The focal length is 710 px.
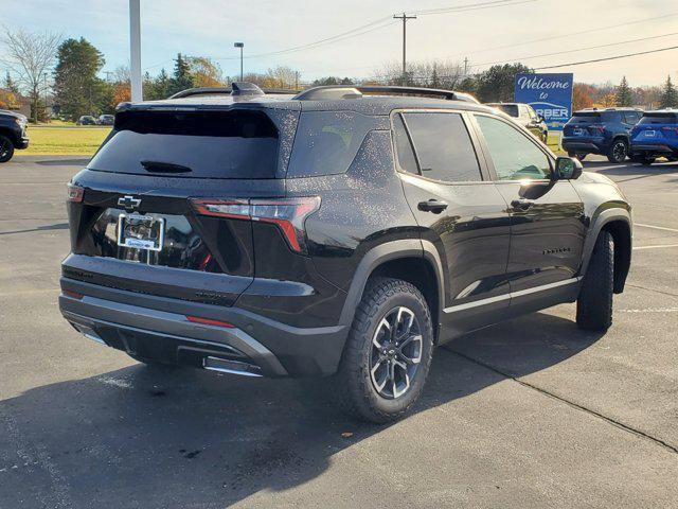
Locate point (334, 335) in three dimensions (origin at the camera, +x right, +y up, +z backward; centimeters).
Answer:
(-2, -40, -354)

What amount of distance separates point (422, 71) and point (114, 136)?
78311 millimetres

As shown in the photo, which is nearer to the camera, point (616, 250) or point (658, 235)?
point (616, 250)

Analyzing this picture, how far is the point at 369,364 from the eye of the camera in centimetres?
375

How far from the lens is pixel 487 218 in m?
4.48

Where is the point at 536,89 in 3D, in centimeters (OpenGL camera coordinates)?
(1149, 958, -4156)

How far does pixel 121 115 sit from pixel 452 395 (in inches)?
101

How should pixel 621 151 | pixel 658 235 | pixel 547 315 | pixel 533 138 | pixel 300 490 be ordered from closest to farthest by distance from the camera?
pixel 300 490
pixel 533 138
pixel 547 315
pixel 658 235
pixel 621 151

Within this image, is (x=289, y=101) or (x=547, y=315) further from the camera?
(x=547, y=315)

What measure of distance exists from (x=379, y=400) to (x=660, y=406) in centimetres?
174

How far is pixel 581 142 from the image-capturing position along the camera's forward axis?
25469mm

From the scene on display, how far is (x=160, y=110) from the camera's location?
3.83 m

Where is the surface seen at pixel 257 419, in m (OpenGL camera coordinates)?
(-0.46, -0.93, -4.02)

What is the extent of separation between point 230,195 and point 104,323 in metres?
1.01

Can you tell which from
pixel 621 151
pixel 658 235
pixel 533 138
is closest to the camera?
pixel 533 138

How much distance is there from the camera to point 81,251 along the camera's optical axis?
3924 millimetres

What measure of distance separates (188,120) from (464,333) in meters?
2.14

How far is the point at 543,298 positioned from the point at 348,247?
2133 millimetres

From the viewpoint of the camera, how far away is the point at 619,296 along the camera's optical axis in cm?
702

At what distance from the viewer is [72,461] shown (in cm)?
348

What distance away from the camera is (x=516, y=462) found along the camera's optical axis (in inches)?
139

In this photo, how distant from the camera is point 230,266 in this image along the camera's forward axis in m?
3.40

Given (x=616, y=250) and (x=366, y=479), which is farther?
(x=616, y=250)
